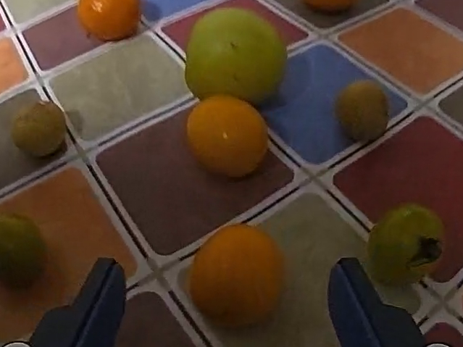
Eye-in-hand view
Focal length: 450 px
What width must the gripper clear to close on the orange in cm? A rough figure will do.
3
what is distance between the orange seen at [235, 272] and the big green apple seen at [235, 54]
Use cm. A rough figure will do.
10
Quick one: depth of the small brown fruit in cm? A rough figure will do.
20
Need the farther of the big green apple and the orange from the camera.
big green apple
